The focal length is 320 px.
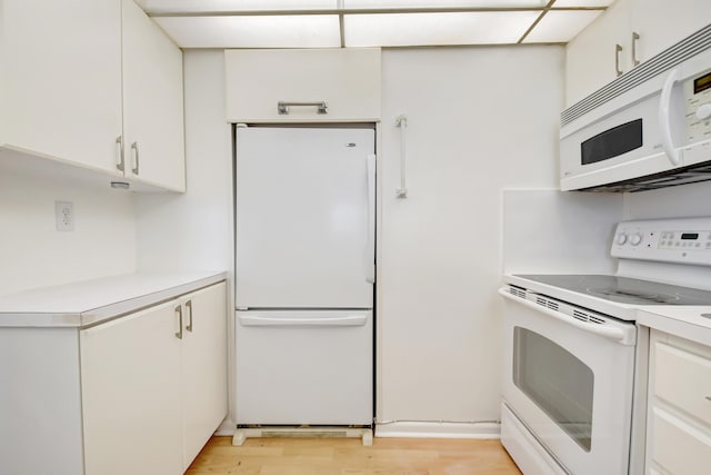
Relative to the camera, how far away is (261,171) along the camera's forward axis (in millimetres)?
1647

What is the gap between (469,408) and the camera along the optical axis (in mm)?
1699

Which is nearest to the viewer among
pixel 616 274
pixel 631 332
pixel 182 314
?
pixel 631 332

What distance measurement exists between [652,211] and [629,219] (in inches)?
5.3

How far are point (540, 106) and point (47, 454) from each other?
2.30 meters

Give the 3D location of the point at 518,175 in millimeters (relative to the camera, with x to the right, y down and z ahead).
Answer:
(856, -327, 1688)

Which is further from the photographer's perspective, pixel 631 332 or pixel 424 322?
pixel 424 322

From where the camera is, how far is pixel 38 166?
1.04 metres

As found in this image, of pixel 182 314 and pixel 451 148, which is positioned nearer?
pixel 182 314

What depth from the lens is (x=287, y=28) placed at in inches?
58.6

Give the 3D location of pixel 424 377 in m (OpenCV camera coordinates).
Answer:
(0.37, 0.74, 1.70)

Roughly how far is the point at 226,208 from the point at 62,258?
691 millimetres

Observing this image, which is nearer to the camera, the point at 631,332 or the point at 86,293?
the point at 631,332

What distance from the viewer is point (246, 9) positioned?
1.38 meters

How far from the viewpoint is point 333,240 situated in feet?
5.41

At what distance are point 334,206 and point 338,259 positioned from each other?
0.90ft

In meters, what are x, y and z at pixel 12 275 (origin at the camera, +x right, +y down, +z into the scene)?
(-1.17, 0.13, 1.09)

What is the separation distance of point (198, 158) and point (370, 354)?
54.3 inches

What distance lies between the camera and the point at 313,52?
5.37 ft

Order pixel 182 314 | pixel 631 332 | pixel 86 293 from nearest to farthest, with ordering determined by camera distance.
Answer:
1. pixel 631 332
2. pixel 86 293
3. pixel 182 314

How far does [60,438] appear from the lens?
0.80 metres

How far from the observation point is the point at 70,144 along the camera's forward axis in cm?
100

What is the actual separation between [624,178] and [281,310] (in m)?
1.57
